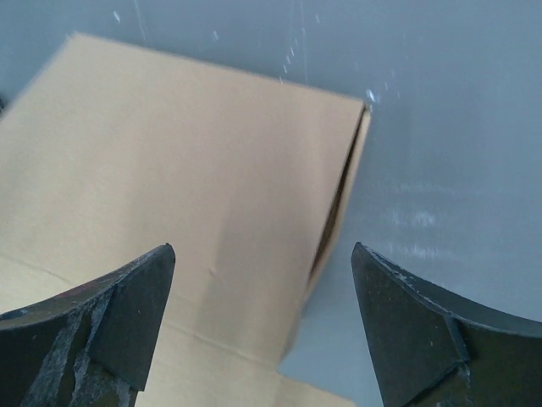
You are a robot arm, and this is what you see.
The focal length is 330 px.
the spot at [146, 86] distance from lens ... 250mm
more remote of the spot at [0, 260] and the spot at [251, 50] ... The spot at [251, 50]
3D dist the spot at [251, 50] to the spot at [460, 248] ... 257mm
estimated depth of the spot at [498, 30] ... 270mm
the spot at [69, 55] z distance from camera ... 271mm
